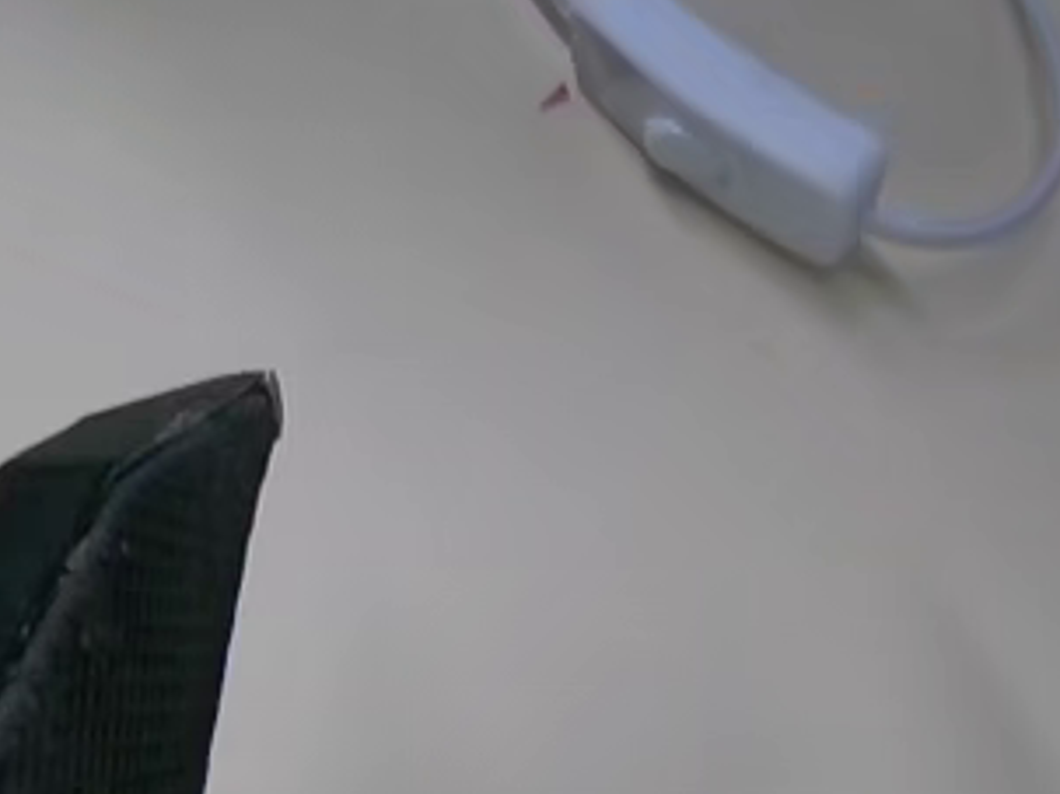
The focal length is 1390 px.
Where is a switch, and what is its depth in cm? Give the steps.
Pixel: (729, 117)
Opposite edges: (576, 18), (866, 220)
Size in pixels = √((866 − 576)² + (220 − 18)²) = 353 px
Physical size ≈ 6.1 cm
Depth = focal length × physical size ÷ size in pixels = 1390 × 6.1 ÷ 353 = 24.0 cm
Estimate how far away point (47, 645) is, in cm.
6.5
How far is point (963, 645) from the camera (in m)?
0.202
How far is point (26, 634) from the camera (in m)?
0.064
